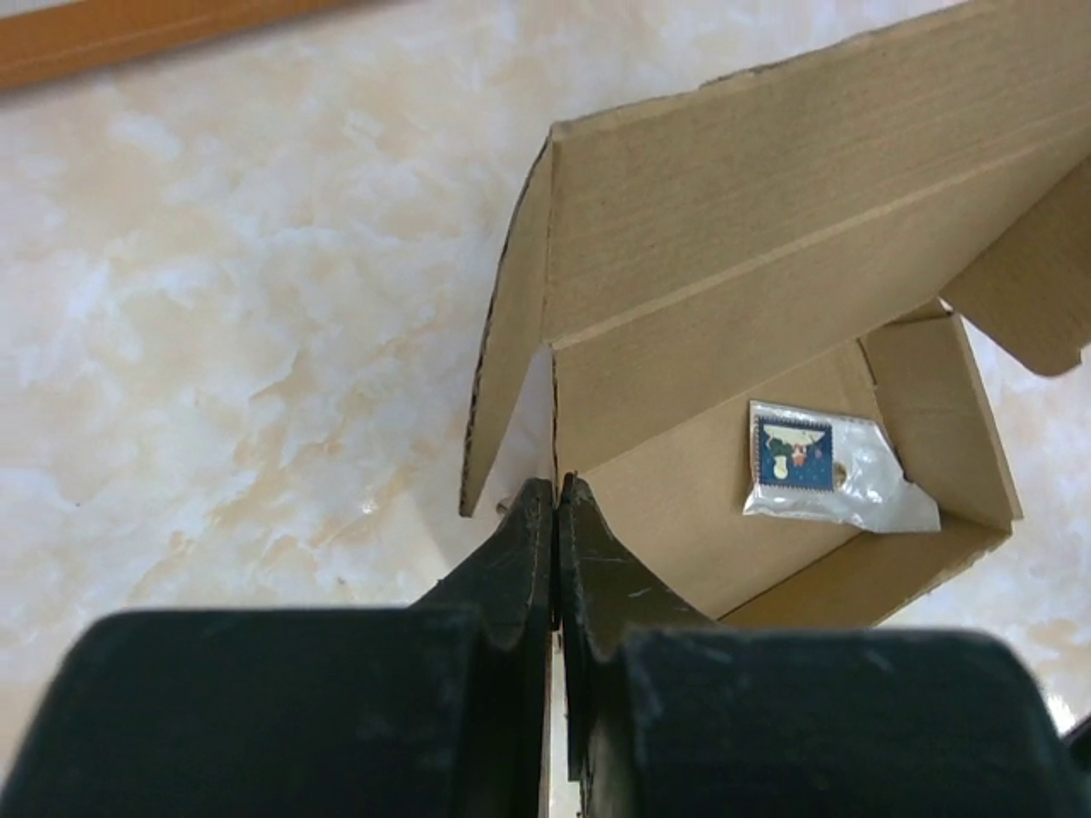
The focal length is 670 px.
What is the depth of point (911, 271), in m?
0.200
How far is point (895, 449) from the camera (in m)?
0.301
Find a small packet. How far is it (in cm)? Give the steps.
Pixel: (824, 467)
Opposite edges: (837, 521), (852, 418)
Size in pixels = √((852 - 837)² + (521 - 418)²) = 104 px
Actual size ≈ 4.6 cm
Distance = focal length × actual size / size in pixels = 670 × 4.6 / 104 = 29.6 cm
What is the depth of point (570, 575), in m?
0.091
